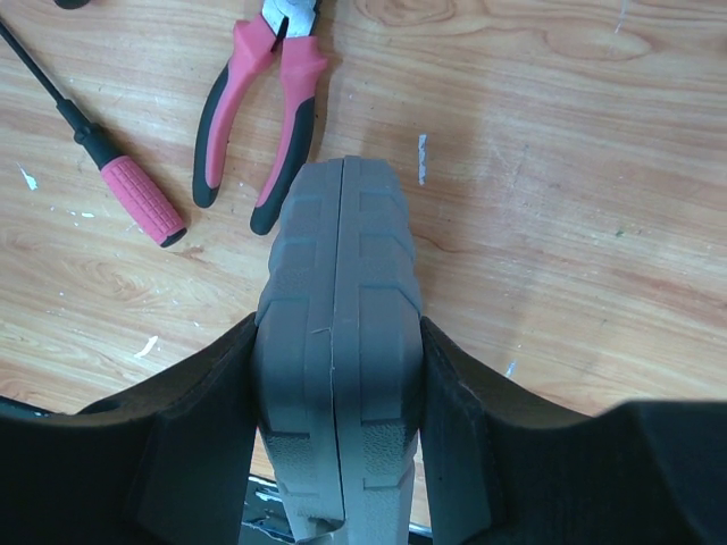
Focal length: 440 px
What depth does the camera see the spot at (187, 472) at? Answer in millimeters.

roughly 79 millimeters

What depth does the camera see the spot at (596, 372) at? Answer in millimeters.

roughly 265 millimeters

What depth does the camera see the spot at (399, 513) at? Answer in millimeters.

roughly 144 millimeters

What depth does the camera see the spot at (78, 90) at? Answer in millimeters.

roughly 249 millimeters

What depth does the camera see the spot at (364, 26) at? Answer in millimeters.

roughly 206 millimeters

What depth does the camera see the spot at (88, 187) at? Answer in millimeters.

roughly 278 millimeters

